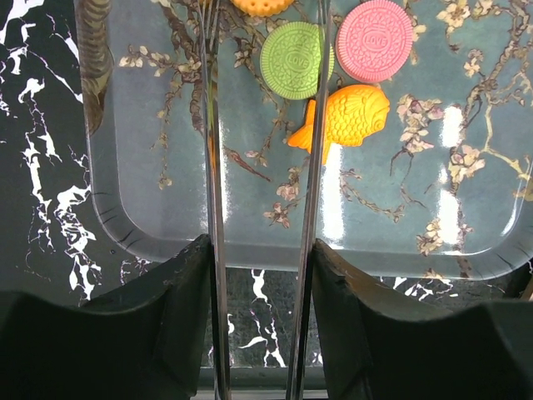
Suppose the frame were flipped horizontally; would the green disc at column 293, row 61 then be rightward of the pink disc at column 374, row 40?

Yes.

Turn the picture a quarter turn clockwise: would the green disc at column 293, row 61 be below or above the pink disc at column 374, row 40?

Above.

